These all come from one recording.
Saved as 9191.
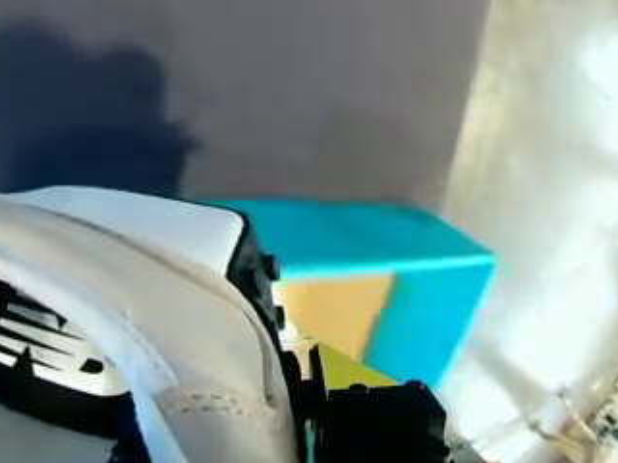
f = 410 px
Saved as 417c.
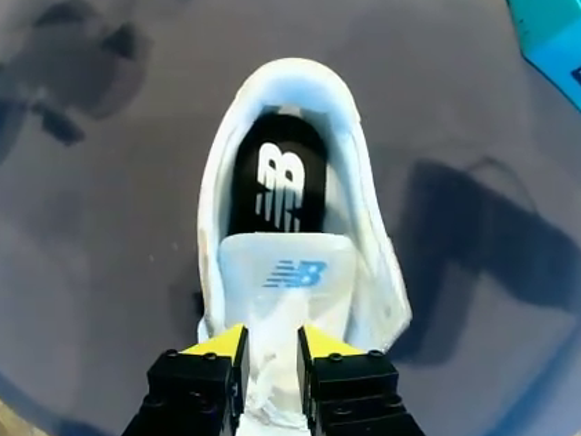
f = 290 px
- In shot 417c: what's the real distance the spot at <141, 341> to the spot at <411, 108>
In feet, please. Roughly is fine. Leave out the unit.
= 1
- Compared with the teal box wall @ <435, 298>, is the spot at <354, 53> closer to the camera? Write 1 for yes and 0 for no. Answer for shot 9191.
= 1
